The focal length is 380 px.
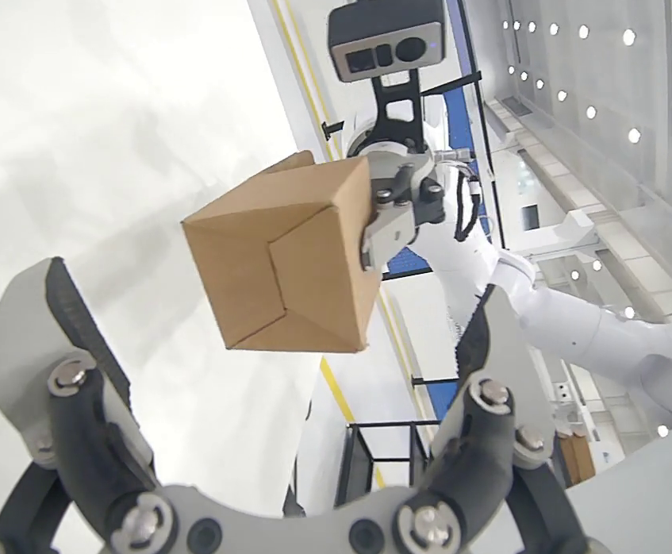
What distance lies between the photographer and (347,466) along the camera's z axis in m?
2.184

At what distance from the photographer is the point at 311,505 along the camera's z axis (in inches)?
70.16

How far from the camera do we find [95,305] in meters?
0.235

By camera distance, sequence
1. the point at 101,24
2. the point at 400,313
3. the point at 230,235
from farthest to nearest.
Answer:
the point at 400,313 → the point at 101,24 → the point at 230,235

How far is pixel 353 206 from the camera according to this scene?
18.3 centimetres

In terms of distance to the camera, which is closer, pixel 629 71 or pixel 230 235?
pixel 230 235

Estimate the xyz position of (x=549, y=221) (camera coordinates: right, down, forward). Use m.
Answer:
(3.202, -0.832, 6.005)

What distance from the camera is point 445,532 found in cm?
5.8

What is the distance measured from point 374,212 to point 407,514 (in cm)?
18.1

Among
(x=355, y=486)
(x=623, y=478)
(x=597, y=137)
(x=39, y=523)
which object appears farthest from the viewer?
(x=597, y=137)

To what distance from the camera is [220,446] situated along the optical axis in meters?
0.342

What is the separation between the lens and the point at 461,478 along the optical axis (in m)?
0.071

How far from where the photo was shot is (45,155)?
21.5 cm

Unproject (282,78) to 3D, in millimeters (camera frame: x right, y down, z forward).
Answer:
(-353, -1320, 2458)

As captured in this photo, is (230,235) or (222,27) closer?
(230,235)

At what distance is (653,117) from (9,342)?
6.361 m

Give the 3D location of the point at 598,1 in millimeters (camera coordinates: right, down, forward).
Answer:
(3350, -3484, 4848)

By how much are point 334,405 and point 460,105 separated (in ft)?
7.472

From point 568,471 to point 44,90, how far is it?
2212mm

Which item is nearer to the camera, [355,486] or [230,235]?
[230,235]

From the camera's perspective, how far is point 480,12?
232.47 inches

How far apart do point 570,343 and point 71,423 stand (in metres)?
0.639

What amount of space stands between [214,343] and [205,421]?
0.071 metres
